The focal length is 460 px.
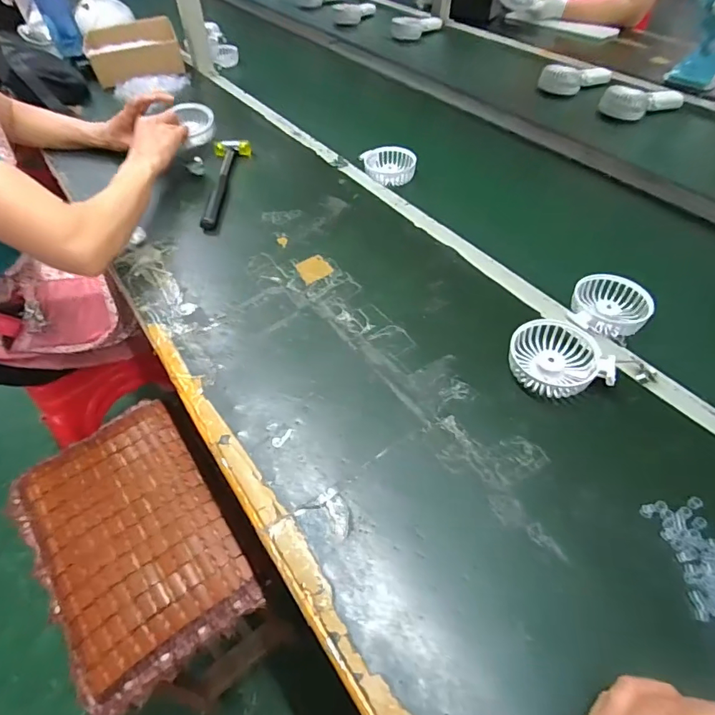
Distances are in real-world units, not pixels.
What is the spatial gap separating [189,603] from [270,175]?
2.141ft

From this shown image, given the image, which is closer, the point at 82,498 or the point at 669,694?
the point at 669,694

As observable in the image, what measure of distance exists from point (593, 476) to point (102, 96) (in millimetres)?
1255

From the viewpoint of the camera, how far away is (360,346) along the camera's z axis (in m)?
0.544

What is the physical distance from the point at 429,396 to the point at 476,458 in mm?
83

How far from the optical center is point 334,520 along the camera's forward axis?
0.419 m

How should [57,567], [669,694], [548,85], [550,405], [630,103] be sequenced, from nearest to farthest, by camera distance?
[669,694], [550,405], [57,567], [630,103], [548,85]

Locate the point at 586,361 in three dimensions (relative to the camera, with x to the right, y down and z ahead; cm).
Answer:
(23.9, 0.4, 48.3)

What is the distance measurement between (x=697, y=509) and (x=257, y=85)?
255.1 centimetres

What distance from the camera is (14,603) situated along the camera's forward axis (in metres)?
1.009

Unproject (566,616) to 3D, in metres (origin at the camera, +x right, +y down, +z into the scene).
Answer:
(0.165, 0.204, 0.366)

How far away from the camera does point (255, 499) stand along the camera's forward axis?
1.427 ft

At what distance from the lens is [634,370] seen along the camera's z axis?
49.5 centimetres

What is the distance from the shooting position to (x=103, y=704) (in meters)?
0.495

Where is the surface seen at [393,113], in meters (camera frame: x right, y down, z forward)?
(0.172, -1.171, 2.229)

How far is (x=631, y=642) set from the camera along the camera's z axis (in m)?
0.355

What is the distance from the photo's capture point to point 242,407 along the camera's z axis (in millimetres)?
508

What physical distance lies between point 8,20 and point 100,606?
1776 millimetres

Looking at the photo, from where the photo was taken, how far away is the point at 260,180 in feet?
2.578

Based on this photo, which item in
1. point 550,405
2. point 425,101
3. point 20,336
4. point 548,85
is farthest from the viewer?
point 425,101

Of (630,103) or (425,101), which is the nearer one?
(630,103)

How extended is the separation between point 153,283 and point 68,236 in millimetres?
113

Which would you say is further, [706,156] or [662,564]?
[706,156]
